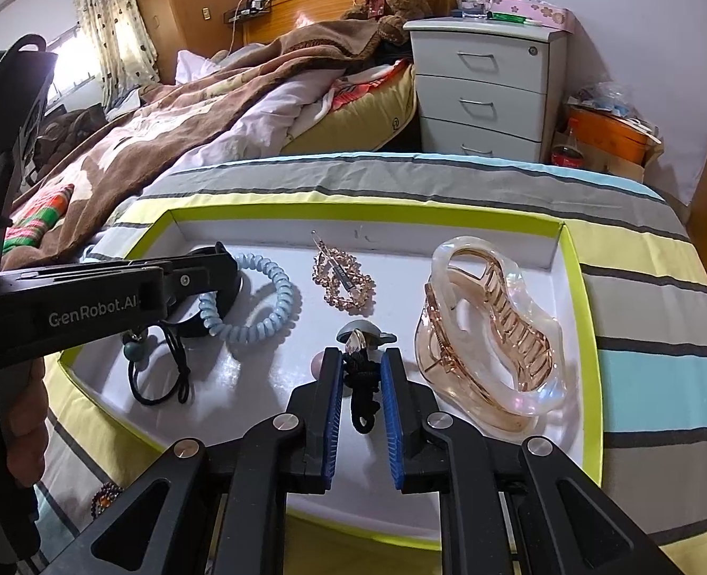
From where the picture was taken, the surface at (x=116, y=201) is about 47.1 cm away.
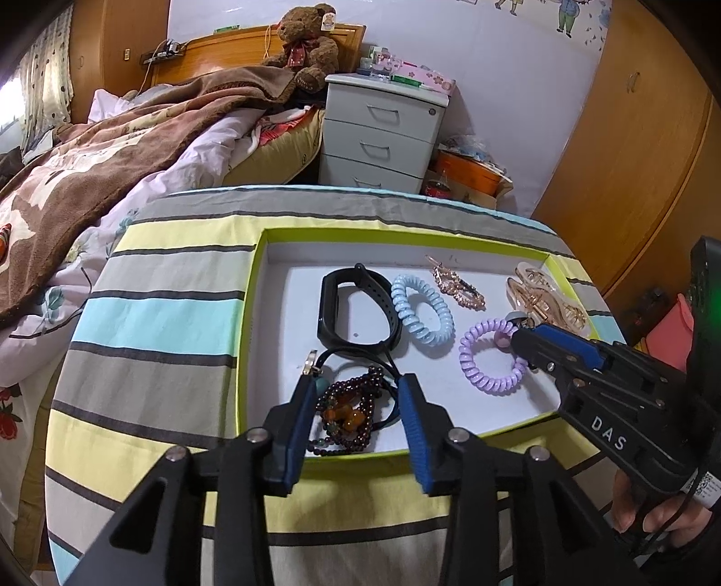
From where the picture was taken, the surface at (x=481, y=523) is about 4.1 cm away.
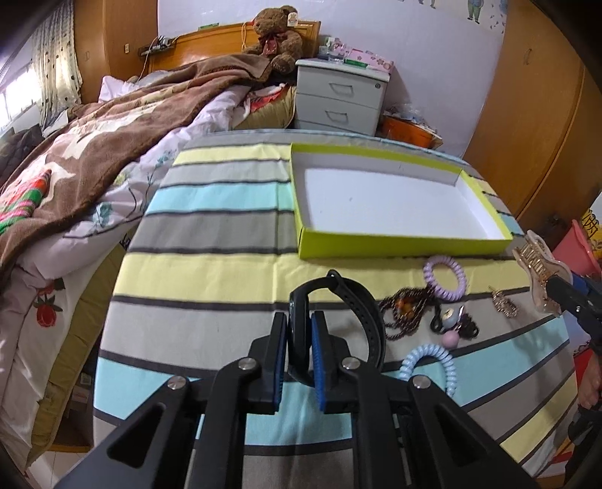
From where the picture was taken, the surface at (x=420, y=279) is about 19.2 cm away.
